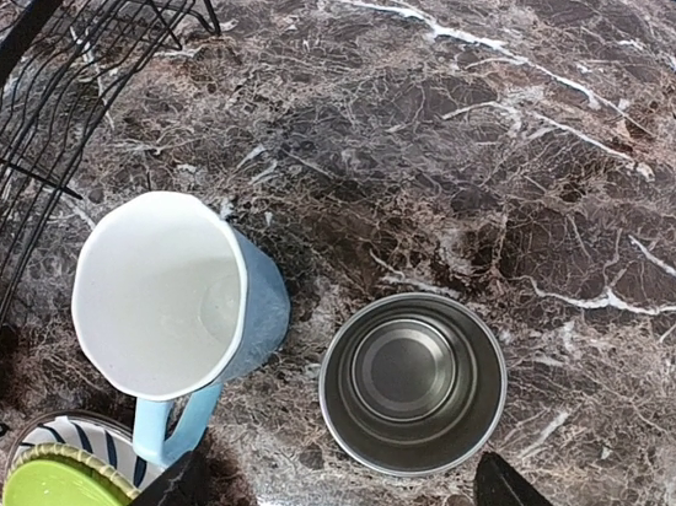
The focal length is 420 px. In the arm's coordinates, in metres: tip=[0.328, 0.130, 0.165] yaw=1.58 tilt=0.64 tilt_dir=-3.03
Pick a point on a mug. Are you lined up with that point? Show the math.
Mug: at (181, 306)
Where the gripper would land, going straight down: (361, 402)
Gap right in the picture ≈ -0.102 m
Gap up in the picture ≈ 0.053 m
Picture right, in the arm's axes = (cos(yaw), sin(yaw)) = (cos(1.58), sin(1.58)) = (-0.009, 1.000)
Picture up, in the arm's axes = (-sin(yaw), cos(yaw)) = (-1.000, -0.009)
Move = gap right × picture right + gap up × picture up = -0.102 × (-0.009, 1.000) + 0.053 × (-1.000, -0.009) = (-0.052, -0.102) m
New position = tip + move = (0.328, 0.130) + (-0.052, -0.102) = (0.276, 0.028) m
Distance to move = √((-0.052)² + (-0.102)²) = 0.114 m
Lined up (within 0.02 m)? 0.114 ≥ 0.02, so no
